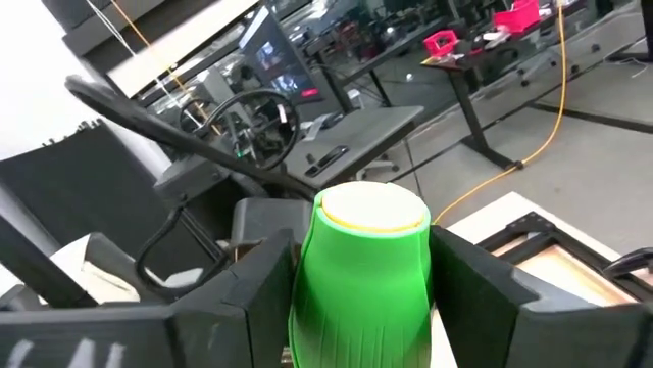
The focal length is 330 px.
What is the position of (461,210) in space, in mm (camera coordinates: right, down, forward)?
(910, 176, 2328)

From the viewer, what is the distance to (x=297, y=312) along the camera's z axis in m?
0.09

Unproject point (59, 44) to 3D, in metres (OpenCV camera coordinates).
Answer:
(-2.440, -1.255, 2.934)

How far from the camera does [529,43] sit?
147.29 inches

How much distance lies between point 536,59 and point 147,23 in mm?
4120

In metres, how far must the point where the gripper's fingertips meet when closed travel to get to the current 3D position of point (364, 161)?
0.98

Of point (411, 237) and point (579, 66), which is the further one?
point (579, 66)

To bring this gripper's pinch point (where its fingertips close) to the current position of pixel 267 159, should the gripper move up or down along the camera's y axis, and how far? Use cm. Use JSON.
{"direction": "up", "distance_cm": 3.7}

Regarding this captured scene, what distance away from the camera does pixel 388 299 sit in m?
0.08

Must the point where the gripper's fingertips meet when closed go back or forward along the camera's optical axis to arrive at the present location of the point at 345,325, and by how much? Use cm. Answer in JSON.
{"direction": "back", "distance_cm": 2.5}

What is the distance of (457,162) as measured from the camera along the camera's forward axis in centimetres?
291.5

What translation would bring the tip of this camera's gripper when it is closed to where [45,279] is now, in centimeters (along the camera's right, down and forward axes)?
(-42.8, 11.9, 36.8)

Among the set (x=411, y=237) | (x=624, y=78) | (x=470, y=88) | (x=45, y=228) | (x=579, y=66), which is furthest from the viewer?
(x=470, y=88)

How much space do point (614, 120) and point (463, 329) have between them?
2946 mm

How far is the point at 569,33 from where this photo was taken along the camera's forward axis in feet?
12.10

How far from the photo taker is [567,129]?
2.46 m

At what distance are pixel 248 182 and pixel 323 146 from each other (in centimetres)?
111.5

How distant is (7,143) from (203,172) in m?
3.41

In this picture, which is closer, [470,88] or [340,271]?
[340,271]

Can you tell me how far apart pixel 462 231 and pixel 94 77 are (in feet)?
11.89

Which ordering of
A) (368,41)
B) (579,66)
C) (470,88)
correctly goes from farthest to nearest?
1. (470,88)
2. (368,41)
3. (579,66)

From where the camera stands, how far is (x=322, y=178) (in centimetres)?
104.1

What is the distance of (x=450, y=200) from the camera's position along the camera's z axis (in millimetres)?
2490

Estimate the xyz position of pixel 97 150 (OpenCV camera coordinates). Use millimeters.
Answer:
(-2075, -302, 2900)

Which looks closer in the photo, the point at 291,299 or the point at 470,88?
the point at 291,299

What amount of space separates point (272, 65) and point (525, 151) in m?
2.13

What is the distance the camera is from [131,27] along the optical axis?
3.12 meters
